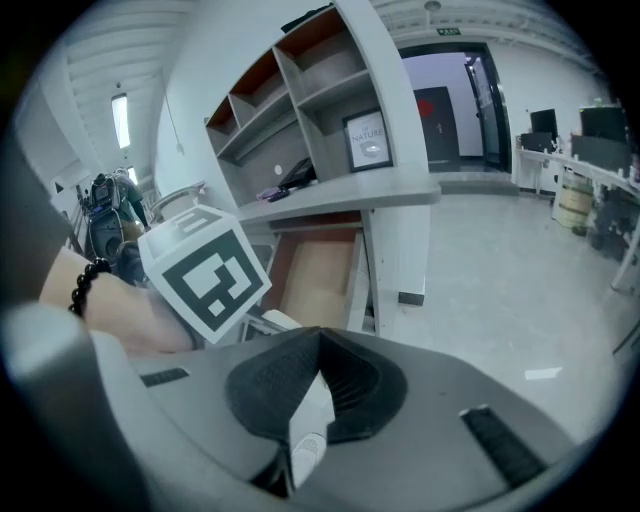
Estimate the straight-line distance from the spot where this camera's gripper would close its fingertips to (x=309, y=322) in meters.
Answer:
0.19

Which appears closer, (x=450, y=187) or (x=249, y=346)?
(x=249, y=346)

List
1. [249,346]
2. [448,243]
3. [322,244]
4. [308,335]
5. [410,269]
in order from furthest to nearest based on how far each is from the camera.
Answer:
[448,243]
[410,269]
[322,244]
[308,335]
[249,346]

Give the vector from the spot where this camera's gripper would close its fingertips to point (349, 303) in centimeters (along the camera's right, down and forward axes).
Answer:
(4.5, 1.9, 9.1)

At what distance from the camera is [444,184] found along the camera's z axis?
1975 millimetres

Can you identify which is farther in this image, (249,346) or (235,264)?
(235,264)

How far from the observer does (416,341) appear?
2.055 feet

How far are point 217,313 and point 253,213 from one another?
27.4 cm

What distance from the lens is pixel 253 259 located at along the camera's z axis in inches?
4.18

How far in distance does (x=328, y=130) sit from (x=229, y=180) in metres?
0.65

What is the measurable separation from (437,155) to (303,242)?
153.45 inches

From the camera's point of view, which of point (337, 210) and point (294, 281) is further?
point (294, 281)

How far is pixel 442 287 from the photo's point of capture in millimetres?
798

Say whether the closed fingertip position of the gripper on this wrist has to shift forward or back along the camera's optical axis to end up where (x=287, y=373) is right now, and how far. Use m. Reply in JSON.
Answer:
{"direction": "back", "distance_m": 0.039}

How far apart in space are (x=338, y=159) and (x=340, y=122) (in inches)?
5.54

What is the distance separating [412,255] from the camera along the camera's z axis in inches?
24.12

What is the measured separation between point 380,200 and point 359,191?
0.05 meters

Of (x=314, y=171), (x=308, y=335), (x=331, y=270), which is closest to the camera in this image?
(x=308, y=335)

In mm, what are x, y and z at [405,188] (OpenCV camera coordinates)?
(86, -65, 137)

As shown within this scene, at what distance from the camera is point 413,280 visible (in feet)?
2.22

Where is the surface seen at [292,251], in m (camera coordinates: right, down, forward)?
(-0.070, 0.001, 0.353)

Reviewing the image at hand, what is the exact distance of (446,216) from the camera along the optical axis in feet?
4.77

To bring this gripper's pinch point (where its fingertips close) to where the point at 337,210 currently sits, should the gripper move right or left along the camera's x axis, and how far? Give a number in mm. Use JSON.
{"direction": "right", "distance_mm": 25}

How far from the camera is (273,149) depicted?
0.64 m

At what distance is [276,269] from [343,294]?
0.503ft

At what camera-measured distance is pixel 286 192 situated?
0.40 metres

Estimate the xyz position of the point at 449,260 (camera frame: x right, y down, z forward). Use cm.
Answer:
(98.7, 7.2, 95.4)
